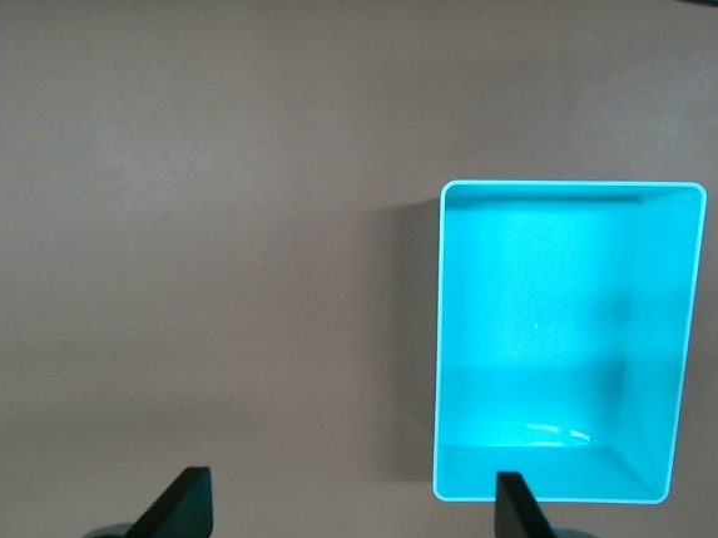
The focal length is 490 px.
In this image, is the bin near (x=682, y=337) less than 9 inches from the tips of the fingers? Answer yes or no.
no
